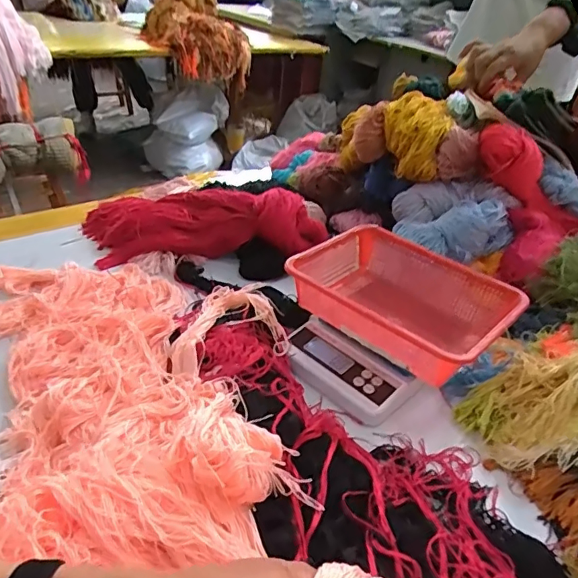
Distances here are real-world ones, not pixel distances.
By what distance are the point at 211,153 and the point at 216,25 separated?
2.277ft

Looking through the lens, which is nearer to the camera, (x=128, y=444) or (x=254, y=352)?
(x=128, y=444)

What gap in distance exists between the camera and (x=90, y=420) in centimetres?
48.5

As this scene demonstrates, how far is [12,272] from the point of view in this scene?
718 millimetres

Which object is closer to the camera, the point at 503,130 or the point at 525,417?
the point at 525,417

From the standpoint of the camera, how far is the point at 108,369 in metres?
0.52

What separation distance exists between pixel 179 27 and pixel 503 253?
1.98 metres

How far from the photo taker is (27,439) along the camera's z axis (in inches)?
18.68

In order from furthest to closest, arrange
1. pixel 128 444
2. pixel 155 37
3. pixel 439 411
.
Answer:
1. pixel 155 37
2. pixel 439 411
3. pixel 128 444

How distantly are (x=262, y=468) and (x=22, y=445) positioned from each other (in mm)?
239

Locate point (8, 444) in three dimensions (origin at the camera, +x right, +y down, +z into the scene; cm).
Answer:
(-26.9, 14.9, 47.7)

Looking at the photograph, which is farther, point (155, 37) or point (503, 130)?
point (155, 37)

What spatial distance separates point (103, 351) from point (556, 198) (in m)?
0.69

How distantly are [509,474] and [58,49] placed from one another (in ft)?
7.07

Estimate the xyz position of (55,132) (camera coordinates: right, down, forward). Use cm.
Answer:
(-84.6, -56.9, 180.5)

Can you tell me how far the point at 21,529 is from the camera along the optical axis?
1.206 ft

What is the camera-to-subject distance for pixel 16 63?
5.563 ft

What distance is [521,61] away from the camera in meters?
0.88

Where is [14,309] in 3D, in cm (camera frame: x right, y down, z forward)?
(-35.1, 2.6, 63.7)

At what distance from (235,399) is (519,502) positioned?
297 mm

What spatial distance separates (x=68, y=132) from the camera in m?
1.84

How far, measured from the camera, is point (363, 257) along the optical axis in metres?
0.72

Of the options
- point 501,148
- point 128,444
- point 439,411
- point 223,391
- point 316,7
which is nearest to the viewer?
point 128,444
